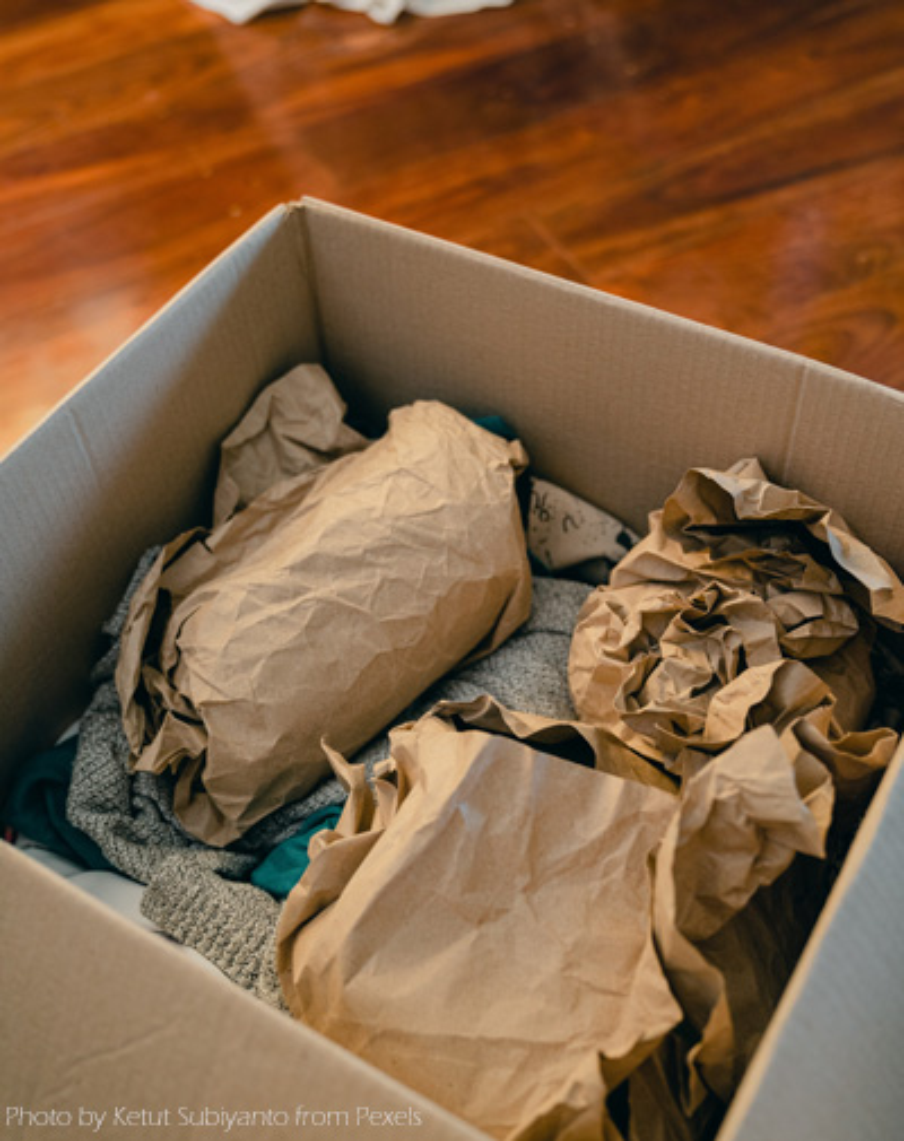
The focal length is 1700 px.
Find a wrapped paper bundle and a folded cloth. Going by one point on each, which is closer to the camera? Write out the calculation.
Wrapped paper bundle: at (545, 916), depth ≈ 72.0 cm
Folded cloth: at (218, 875), depth ≈ 84.2 cm
Depths: 72.0 < 84.2
Closer to the camera: wrapped paper bundle
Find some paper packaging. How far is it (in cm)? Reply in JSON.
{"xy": [319, 602], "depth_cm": 86.2}
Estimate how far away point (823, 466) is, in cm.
88.3
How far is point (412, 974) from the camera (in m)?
0.709
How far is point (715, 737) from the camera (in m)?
0.788
